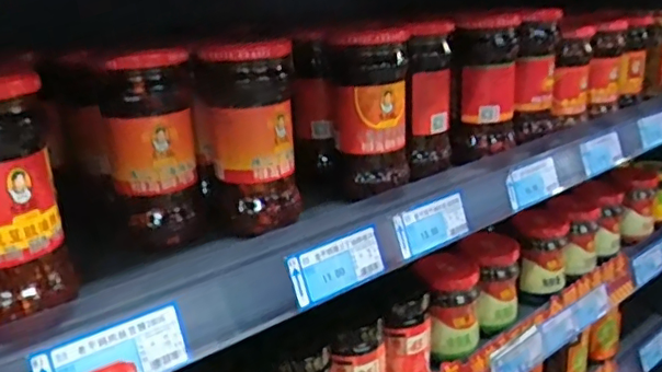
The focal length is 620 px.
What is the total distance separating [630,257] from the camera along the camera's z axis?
0.848 meters

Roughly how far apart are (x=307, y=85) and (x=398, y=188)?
12.4 cm

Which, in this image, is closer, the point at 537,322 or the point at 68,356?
the point at 68,356

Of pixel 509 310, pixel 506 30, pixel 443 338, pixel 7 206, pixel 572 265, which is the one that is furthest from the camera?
pixel 572 265

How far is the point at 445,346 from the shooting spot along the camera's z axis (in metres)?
0.605

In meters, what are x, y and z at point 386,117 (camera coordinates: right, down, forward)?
(0.043, -0.053, 0.480)

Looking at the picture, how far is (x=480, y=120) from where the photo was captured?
567 millimetres

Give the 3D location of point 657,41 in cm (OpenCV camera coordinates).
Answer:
(42.6, -19.0, 80.7)

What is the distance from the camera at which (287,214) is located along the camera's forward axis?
1.476 feet

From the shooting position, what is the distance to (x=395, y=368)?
566 millimetres

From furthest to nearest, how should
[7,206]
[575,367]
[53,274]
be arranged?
[575,367], [53,274], [7,206]

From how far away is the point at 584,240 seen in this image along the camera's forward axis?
0.753 metres

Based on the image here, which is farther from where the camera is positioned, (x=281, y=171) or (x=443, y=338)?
(x=443, y=338)

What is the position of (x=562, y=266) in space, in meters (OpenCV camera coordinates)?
(0.272, 0.095, 0.726)

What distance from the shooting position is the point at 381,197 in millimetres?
489

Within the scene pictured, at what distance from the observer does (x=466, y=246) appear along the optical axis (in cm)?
64.9

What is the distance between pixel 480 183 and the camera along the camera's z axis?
1.852ft

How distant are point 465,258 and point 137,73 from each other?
382 mm

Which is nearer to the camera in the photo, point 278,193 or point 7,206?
point 7,206

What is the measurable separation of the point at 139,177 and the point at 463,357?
14.58 inches

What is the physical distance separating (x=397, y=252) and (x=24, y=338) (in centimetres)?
26.5

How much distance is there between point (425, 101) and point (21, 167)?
32.8 centimetres

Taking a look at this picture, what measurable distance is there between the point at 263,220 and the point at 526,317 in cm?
38.8
